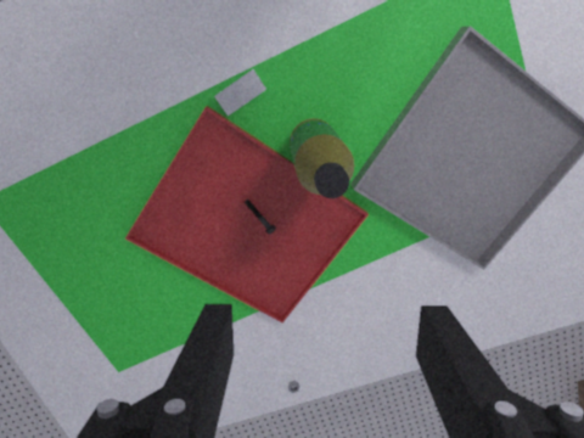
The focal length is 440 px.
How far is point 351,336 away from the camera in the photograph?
25.65 inches

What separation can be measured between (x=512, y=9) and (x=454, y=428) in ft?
1.714

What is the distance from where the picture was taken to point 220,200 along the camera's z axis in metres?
0.555

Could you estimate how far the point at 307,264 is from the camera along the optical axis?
596mm

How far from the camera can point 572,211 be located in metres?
0.595

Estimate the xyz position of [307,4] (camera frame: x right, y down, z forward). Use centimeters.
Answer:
(1.7, -23.5, 48.1)

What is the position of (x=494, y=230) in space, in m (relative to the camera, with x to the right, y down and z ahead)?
(0.277, 0.016, 0.594)

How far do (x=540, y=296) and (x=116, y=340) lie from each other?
621 mm

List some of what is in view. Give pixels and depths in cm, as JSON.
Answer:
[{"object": "nut", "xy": [293, 388], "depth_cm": 67.8}, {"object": "tray", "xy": [226, 230], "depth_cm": 57.1}, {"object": "bottle", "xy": [321, 158], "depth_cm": 40.1}, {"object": "bolt", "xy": [260, 217], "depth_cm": 55.6}, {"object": "block", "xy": [240, 93], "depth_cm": 49.3}]

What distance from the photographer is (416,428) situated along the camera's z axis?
5.935ft

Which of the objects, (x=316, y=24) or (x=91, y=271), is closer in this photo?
(x=316, y=24)

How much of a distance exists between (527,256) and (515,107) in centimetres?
21.6

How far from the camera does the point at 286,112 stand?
52.2 cm

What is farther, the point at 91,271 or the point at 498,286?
the point at 498,286

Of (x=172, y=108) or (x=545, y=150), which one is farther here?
(x=545, y=150)

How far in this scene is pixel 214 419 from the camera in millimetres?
121

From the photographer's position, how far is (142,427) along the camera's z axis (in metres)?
0.098

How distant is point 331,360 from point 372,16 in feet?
1.564
